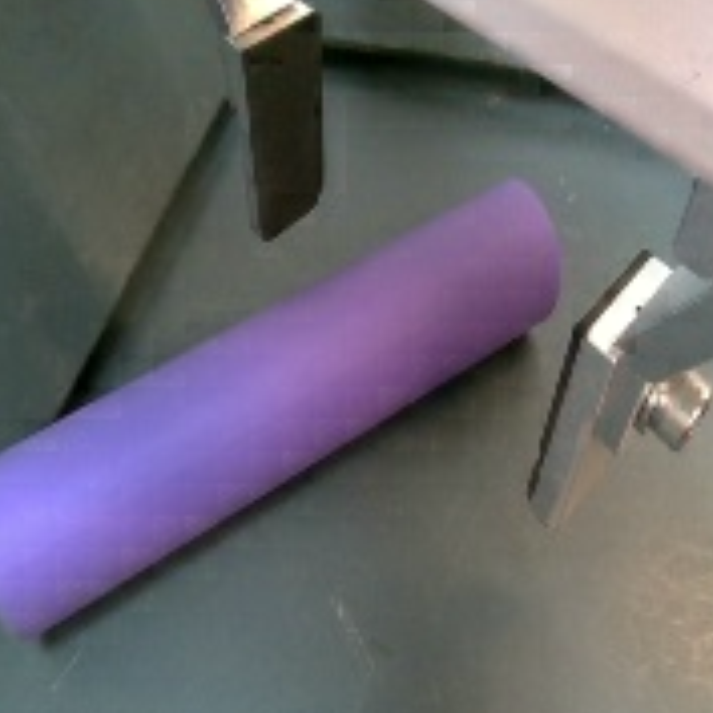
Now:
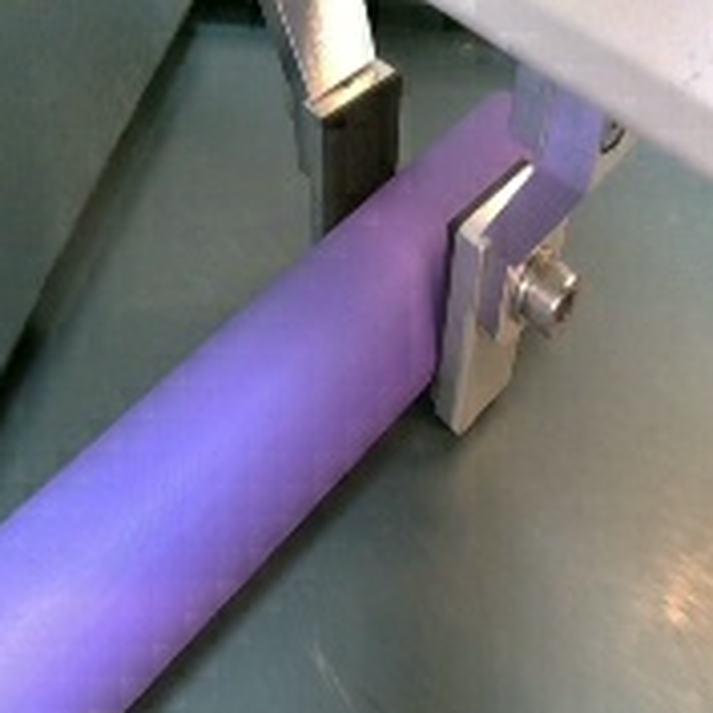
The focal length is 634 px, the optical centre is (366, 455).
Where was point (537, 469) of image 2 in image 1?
[529, 474]
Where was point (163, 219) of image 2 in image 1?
[223, 235]
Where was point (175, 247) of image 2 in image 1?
[233, 260]
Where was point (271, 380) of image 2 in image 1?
[313, 381]
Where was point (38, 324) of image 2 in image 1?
[117, 316]
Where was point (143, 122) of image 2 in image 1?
[208, 147]
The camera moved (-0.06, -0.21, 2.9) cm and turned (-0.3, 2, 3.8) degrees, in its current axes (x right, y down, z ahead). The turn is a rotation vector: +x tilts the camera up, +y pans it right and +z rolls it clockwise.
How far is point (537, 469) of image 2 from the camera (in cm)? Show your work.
Match in image 1: (529, 474)
Lens distortion: small
Without the rotation = (529, 474) rotated by (0.3, -2, -3.8) degrees = (506, 461)
Disparity in x = 506 - 537 = -31 px
Pixels from centre = 506 - 366 = 140 px
Depth = (focal length * move right - pixels from centre * move ahead) / disparity = (634 * (-0.06) - 140 * 2.9) / (-31) = (-38.04 - 406) / (-31) = -444.04 / (-31) = 14.3 cm
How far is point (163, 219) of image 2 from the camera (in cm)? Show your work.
Match in image 1: (223, 235)
Lens distortion: small, but non-square pixels can throw off triangulation
Depth by eye ~ 18.3 cm
